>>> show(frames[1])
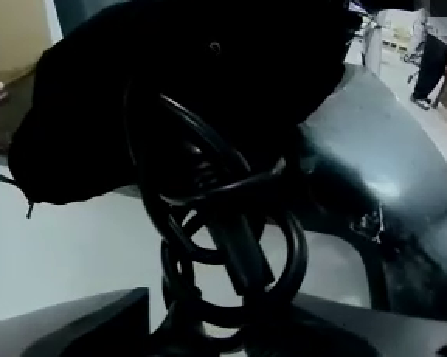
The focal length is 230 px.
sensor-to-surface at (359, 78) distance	26.5 cm
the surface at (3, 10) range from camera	18.4 cm
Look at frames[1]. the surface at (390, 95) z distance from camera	23.4 cm
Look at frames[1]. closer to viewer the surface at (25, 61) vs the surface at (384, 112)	The surface at (384, 112)
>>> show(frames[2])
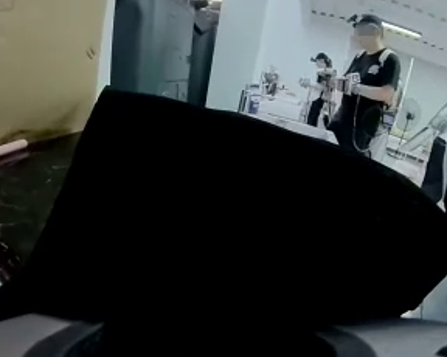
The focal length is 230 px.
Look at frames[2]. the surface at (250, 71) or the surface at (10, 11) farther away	The surface at (250, 71)
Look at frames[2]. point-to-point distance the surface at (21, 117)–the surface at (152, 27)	68.0 cm
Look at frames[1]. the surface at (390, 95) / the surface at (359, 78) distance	4.8 cm
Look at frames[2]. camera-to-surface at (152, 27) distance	71.6 cm
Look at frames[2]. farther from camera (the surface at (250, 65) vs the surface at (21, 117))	The surface at (250, 65)
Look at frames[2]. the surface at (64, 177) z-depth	19.7 cm
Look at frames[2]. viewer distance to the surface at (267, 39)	115.3 cm
